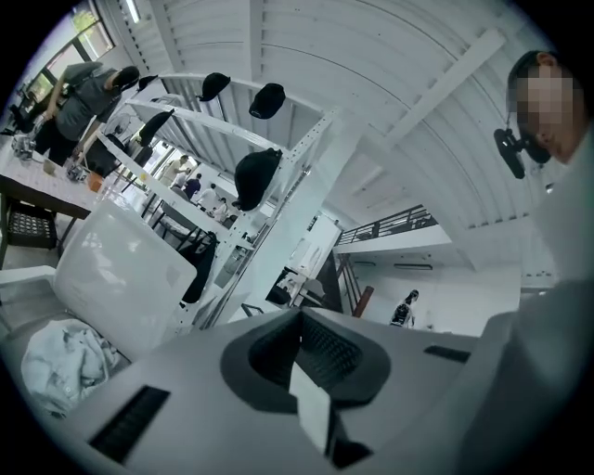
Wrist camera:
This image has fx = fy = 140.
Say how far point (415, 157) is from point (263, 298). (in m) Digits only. 2.228
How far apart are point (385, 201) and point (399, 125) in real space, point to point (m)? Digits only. 3.558
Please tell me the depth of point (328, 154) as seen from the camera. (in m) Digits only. 1.101
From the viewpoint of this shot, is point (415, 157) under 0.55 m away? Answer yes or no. no
